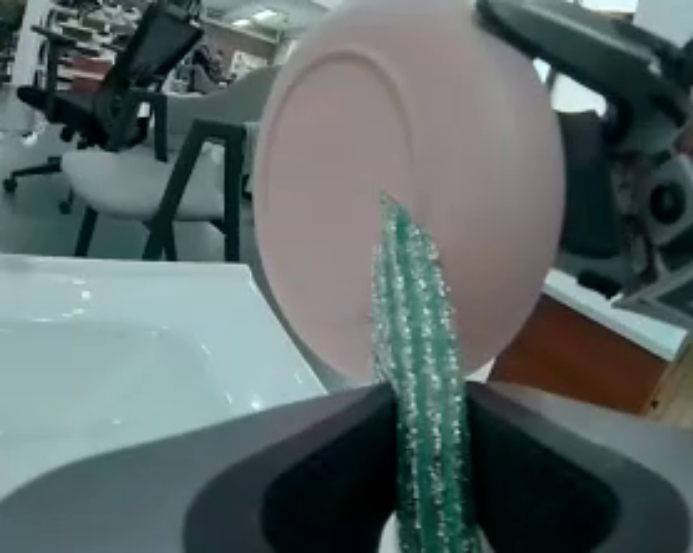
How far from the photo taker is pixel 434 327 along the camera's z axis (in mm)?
99

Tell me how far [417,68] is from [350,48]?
4.3cm

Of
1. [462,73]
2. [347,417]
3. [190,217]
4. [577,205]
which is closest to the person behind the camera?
[347,417]

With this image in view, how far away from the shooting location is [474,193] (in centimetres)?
13.3

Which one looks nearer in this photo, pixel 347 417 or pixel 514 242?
pixel 347 417

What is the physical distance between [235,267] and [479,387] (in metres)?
0.460

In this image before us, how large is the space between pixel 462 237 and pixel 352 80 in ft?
0.314

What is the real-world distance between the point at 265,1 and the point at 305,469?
20.780ft

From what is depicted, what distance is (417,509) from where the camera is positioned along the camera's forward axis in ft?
0.294

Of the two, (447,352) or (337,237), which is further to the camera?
(337,237)

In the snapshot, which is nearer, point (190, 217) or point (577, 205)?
point (577, 205)

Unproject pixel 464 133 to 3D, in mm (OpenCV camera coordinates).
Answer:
(44, -55, 131)

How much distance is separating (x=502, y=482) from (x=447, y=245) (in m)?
0.087

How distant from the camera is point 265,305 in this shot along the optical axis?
46.6 cm

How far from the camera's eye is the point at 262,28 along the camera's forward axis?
17.679 ft

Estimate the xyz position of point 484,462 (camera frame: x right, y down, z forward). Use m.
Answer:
(0.033, 0.048, 0.089)

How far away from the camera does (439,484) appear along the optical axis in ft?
0.293

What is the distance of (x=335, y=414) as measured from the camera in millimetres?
87

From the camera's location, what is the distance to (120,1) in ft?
12.455

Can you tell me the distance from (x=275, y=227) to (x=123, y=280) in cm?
27.9

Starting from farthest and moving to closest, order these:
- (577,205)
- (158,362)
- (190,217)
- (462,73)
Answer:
(190,217)
(158,362)
(577,205)
(462,73)

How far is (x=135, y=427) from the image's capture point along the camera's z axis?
0.941 ft

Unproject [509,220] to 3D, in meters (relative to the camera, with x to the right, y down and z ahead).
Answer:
(0.061, -0.020, 0.130)
